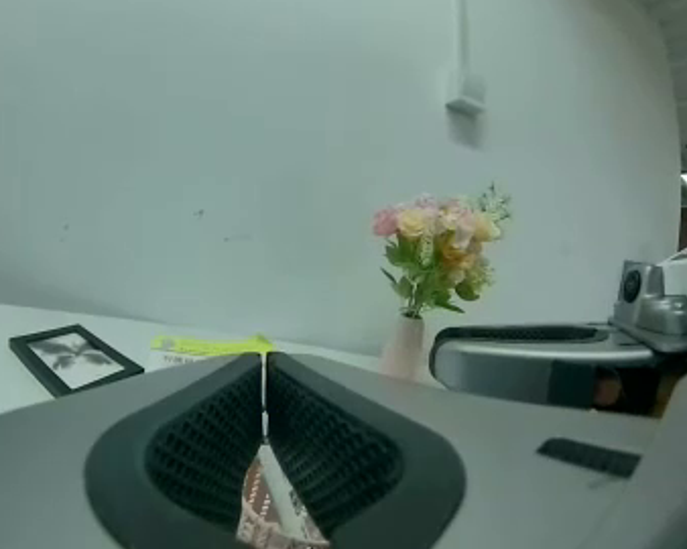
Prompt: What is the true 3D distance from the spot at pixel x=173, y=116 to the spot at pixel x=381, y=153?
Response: Roughly 414mm.

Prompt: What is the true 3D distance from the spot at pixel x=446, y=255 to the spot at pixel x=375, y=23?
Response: Roughly 531mm.

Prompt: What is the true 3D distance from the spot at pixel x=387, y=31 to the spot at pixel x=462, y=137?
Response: Roughly 297mm.

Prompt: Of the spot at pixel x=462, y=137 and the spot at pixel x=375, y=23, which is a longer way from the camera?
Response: The spot at pixel x=462, y=137.

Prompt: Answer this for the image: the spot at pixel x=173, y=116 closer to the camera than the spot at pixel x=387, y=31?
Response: Yes.

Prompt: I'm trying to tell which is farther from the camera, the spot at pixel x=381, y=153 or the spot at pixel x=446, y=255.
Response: The spot at pixel x=381, y=153.

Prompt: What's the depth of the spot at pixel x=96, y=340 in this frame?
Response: Roughly 364mm.

